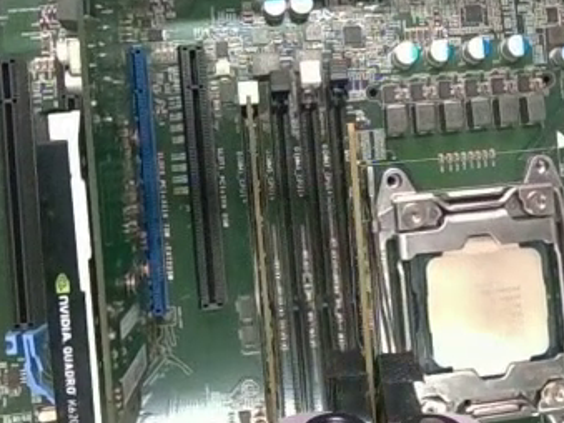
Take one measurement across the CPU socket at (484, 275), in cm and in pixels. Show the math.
Real span ≈ 8.2 cm
Opposite edges: (480, 188), (491, 419)
Span in pixels = √((491 − 480)² + (419 − 188)²) = 231 px
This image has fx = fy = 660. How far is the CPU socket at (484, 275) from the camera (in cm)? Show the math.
Distance = focal length × real span ÷ span in pixels = 660 × 8.2 ÷ 231 = 23.4 cm
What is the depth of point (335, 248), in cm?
23.4
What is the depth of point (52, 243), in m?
0.159
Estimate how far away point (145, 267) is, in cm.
20.6
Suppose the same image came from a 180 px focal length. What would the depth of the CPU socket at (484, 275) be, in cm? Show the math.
Distance = focal length × real span ÷ span in pixels = 180 × 8.2 ÷ 231 = 6.4 cm
